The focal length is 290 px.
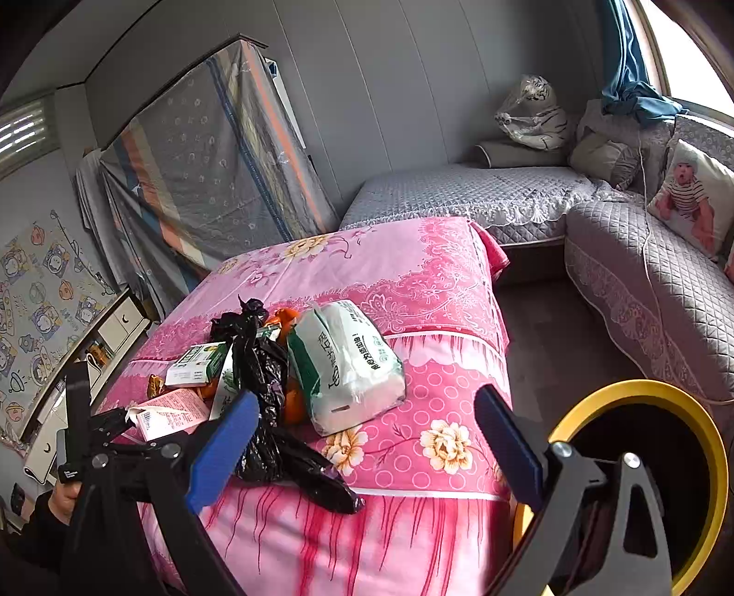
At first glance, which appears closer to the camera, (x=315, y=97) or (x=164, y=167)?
(x=164, y=167)

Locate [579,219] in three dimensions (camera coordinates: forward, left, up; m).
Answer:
(0.789, -0.764, 0.297)

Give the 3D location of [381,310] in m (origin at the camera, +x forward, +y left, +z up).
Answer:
(0.384, -0.019, -0.016)

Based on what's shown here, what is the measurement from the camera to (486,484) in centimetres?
19.1

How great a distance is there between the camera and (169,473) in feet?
0.175

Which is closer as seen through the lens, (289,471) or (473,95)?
(289,471)

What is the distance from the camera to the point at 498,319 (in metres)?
0.413

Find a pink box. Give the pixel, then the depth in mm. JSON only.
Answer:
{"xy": [169, 412], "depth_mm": 249}

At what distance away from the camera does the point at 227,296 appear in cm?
59.4

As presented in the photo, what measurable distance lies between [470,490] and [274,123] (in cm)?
165.0

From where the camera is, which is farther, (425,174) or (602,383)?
(425,174)

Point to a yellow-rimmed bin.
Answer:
(644, 392)

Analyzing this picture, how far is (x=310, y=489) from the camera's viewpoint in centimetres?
19.1

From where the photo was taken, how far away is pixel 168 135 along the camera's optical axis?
1236 mm

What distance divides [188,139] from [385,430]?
185.0 centimetres

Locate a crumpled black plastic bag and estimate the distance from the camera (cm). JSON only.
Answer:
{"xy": [262, 364], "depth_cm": 26.4}

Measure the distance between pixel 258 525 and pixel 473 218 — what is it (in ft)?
3.513

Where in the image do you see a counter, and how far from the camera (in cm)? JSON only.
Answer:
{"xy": [412, 276], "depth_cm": 42.3}

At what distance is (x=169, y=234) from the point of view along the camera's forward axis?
162.5 centimetres

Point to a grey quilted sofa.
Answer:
(667, 299)

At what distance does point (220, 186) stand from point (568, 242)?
5.869 feet

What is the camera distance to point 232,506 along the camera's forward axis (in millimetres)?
191
